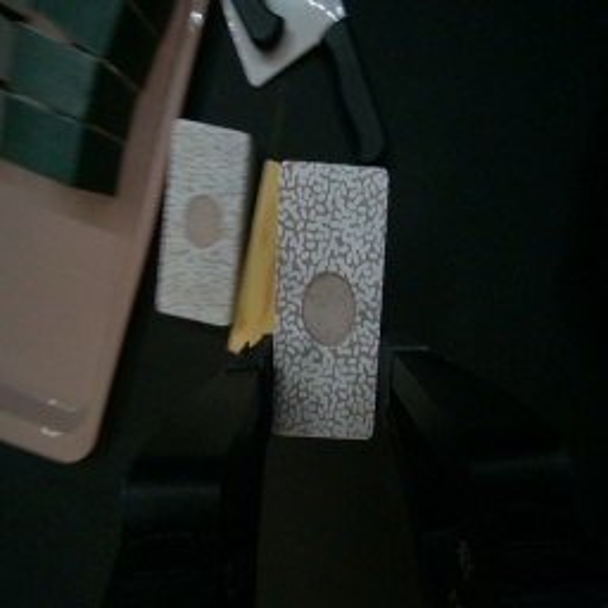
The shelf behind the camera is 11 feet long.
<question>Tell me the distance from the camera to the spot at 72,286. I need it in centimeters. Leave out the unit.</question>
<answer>19.4</answer>
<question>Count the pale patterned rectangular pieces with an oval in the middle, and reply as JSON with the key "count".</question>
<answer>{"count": 2}</answer>
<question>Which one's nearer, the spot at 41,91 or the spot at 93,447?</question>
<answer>spot at 41,91</answer>
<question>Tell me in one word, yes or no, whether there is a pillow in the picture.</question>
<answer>No</answer>
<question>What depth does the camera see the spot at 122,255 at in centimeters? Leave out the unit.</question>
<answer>19.2</answer>
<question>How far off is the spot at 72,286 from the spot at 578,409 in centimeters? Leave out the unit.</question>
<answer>27.4</answer>
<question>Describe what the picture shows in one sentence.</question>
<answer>A dark gripper is at a pale, speckled rectangular piece with an oval on it, near a similar piece, a yellow strip, a pink tray holding green blocks, and a tool with a black handle, all on a dark surface.</answer>
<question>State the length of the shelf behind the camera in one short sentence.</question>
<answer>The shelf is 11 feet long.</answer>
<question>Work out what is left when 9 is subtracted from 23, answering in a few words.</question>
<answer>14 is left</answer>
